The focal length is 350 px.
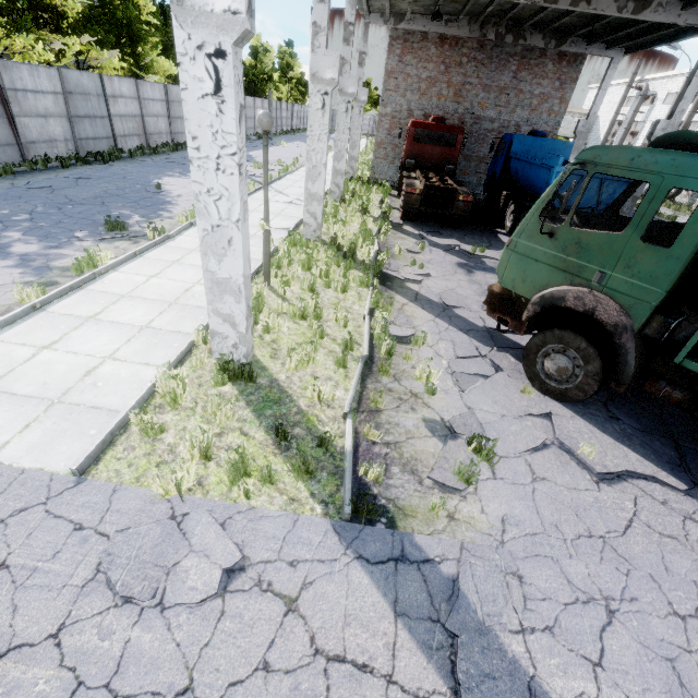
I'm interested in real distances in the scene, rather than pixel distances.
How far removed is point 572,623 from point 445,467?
5.90 feet

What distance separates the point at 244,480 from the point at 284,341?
2.93 meters

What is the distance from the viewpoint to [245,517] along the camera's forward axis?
3682mm

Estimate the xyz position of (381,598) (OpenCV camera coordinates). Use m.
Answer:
(0.30, 2.30, 3.21)

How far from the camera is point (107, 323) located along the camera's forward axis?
6285mm

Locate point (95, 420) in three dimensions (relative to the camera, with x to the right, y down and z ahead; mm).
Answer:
(-3258, 918, 4484)

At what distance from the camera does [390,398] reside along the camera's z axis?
552cm

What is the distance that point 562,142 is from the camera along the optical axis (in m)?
16.5

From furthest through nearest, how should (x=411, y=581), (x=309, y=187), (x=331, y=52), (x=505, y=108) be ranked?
(x=505, y=108)
(x=309, y=187)
(x=331, y=52)
(x=411, y=581)

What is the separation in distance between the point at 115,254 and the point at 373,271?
6.60 meters

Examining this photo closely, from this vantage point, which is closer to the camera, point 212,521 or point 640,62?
point 212,521

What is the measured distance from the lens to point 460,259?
11.8 metres

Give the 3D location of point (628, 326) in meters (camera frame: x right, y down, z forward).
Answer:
(3.78, -0.30, 4.71)

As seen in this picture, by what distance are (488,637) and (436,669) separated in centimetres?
54

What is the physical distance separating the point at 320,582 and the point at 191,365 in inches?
141

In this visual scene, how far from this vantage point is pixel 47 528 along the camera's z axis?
336cm

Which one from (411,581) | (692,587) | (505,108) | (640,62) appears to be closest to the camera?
(411,581)

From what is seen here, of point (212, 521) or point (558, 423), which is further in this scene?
point (558, 423)

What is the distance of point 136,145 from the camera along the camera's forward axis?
2133 cm

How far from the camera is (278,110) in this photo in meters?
47.4

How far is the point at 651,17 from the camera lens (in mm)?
12203

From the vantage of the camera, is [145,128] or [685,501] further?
[145,128]

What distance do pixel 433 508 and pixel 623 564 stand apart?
2063 mm
